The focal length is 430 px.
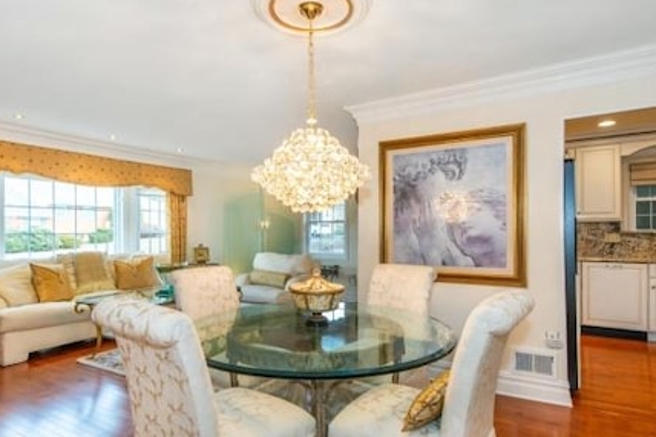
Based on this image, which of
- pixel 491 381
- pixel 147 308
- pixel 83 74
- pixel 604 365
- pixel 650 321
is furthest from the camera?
pixel 650 321

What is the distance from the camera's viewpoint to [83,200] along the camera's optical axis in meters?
5.38

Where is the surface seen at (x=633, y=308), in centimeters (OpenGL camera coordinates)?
(319, -96, -454)

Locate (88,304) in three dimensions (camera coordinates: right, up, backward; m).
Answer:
(-2.27, -0.82, -4.03)

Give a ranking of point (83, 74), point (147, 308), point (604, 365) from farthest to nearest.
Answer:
point (604, 365) > point (83, 74) > point (147, 308)

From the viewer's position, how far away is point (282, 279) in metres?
6.05

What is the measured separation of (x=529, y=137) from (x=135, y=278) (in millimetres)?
4437

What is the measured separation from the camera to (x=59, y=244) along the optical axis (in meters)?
5.09

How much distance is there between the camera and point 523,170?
3161mm

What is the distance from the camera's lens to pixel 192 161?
21.1 feet

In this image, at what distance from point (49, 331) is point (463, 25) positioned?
14.4 feet

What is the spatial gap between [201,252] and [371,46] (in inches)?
172

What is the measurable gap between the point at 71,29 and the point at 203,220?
176 inches

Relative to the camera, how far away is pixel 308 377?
5.19 ft

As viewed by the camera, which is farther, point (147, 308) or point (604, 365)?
point (604, 365)

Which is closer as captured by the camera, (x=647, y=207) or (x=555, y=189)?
(x=555, y=189)

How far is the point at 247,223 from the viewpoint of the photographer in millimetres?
7305

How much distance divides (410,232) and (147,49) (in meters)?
2.26

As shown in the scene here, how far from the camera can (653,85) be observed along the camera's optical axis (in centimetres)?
282

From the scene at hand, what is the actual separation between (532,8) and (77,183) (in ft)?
15.9

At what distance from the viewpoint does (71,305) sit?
14.1ft

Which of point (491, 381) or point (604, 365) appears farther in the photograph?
point (604, 365)

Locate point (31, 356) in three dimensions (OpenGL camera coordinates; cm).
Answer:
(-287, -134, -407)
